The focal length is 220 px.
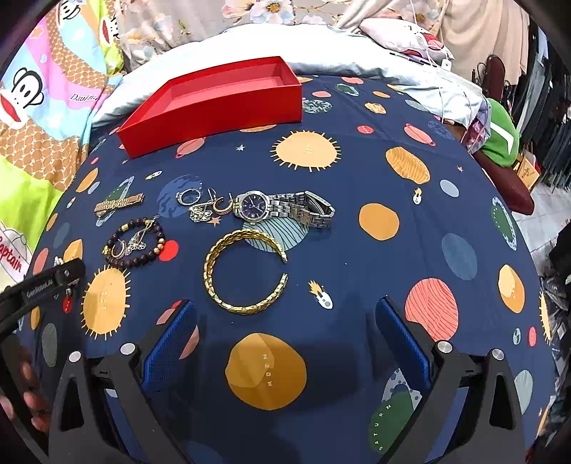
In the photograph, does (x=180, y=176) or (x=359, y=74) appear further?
(x=359, y=74)

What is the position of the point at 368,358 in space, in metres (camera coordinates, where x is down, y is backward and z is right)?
(0.069, -0.111, 0.048)

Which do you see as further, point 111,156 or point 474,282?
point 111,156

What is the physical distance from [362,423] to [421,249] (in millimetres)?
128

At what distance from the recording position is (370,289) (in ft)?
0.44

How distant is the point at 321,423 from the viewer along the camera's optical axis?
92 mm

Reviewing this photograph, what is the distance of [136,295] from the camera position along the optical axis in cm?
13.8

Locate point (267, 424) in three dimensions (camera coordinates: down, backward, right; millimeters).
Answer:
(104, -93, -11)

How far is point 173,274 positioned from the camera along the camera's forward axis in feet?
0.48

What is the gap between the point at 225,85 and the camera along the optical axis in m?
0.36

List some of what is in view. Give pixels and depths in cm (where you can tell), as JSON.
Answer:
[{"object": "gold cuff bangle", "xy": [243, 271]}, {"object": "red box", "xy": [221, 104], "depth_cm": 20.7}, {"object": "silver watch", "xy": [282, 209], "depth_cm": 16.8}, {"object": "dark bead bracelet", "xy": [134, 243]}, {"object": "planet-print cloth", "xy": [357, 178], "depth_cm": 18.7}, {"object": "gold watch band", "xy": [118, 203]}]

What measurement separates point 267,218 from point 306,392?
124 millimetres

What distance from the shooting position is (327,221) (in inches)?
6.20

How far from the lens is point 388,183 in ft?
0.60

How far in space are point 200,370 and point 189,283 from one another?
6.0 cm

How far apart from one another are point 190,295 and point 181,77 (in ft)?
1.46

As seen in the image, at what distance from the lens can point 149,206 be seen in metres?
0.19

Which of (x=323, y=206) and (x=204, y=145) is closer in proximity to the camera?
(x=323, y=206)
